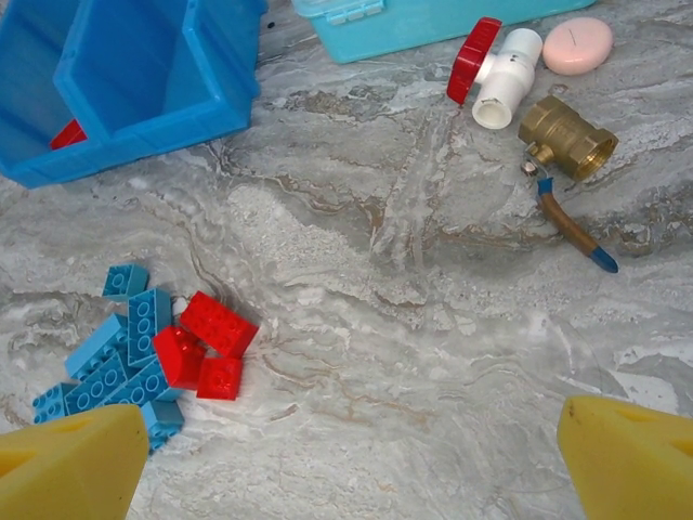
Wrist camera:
Input: Want the brass valve farther from the image centre? Push it from which side, right or left?
Output: left
Input: If a horizontal line sweeps up the photo from its bottom edge, which would it touch first, the brass valve or the pink disc?
Output: the brass valve
Input: Would the pink disc be left of centre in a horizontally flipped copy of this image?
Output: yes
Input: To put the pink disc at the image centre by turning the camera, should the camera turn left or right?
Output: right
Input: If this image were a map with north pointing down, which of the brass valve or the pink disc would lie further north?
Output: the brass valve
Input: If the robot turned its wrist camera as little as possible so that the brass valve just slipped out of view, would it turn right or left?
Output: left
